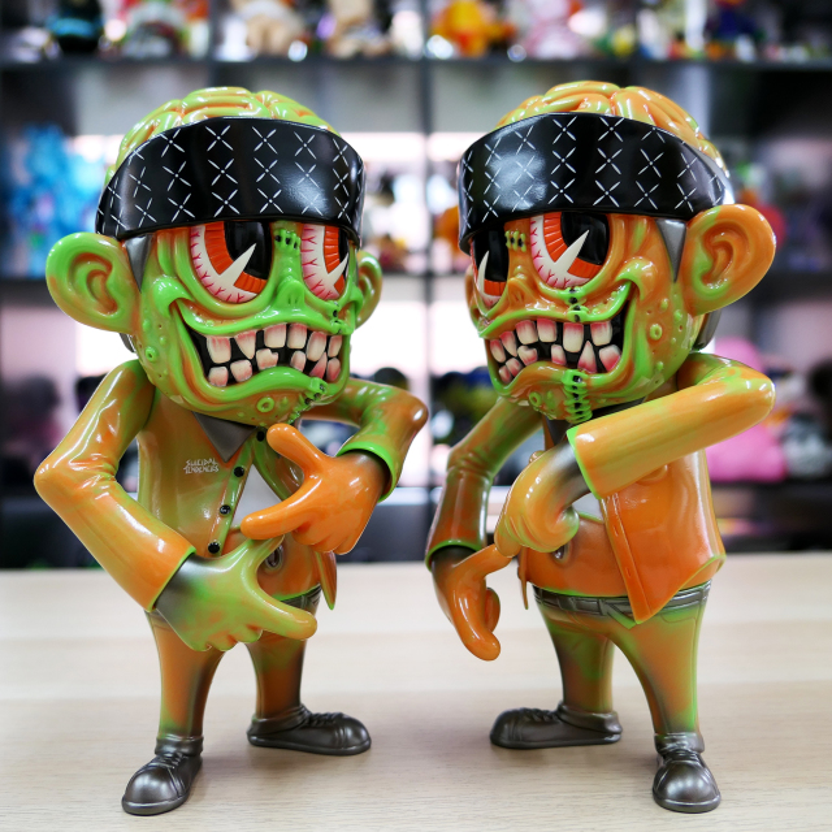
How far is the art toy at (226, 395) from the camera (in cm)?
48.4
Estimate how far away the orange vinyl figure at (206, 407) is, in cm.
48.4
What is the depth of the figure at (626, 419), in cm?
48.0
